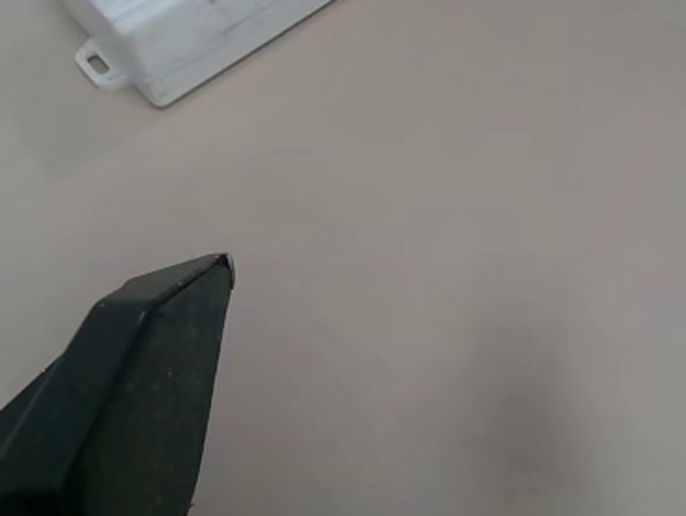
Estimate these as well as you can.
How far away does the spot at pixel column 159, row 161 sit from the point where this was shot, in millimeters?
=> 204 millimeters
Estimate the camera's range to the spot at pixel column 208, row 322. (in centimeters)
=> 9.6 centimeters
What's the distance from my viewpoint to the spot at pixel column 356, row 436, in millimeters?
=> 155 millimeters
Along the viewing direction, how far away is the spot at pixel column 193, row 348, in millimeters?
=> 89 millimeters
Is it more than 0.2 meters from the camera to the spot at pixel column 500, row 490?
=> Nope
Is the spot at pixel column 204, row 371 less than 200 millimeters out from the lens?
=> Yep
